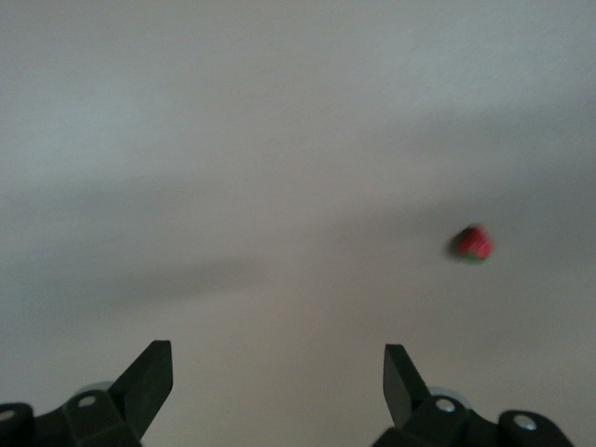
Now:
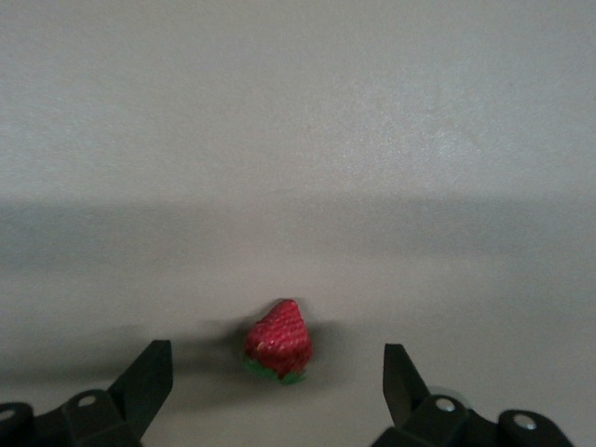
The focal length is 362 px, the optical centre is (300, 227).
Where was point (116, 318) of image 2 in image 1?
[395, 244]
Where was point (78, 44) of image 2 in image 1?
[376, 126]
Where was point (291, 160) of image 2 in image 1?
[470, 162]
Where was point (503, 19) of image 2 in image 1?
[579, 70]
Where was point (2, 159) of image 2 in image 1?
[347, 181]
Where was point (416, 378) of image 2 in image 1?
on the gripper
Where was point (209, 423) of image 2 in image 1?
[435, 287]
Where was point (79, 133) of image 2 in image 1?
[377, 165]
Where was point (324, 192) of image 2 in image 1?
[486, 174]
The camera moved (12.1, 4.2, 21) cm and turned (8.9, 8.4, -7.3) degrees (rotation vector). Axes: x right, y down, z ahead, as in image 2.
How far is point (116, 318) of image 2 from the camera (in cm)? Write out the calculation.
In image 1: (395, 244)
Lens distortion: small
Without the rotation = (395, 244) rotated by (-8.9, -8.4, 7.3) degrees = (335, 309)
Parallax in x = 335 - 116 = 219 px
Pixels from centre = 335 - 300 = 35 px
Depth = (focal length · move right - pixels from centre · move ahead) / parallax = (362 · 12.1 - 35 · 21) / 219 = (4380.2 - 735) / 219 = 3645.2 / 219 = 16.6 cm
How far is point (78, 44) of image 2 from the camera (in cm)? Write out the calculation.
In image 1: (376, 126)
Lens distortion: small
Without the rotation = (376, 126) rotated by (-8.9, -8.4, 7.3) degrees = (329, 193)
Parallax in x = 329 - 78 = 251 px
Pixels from centre = 329 - 300 = 29 px
Depth = (focal length · move right - pixels from centre · move ahead) / parallax = (362 · 12.1 - 29 · 21) / 251 = (4380.2 - 609) / 251 = 3771.2 / 251 = 15.0 cm
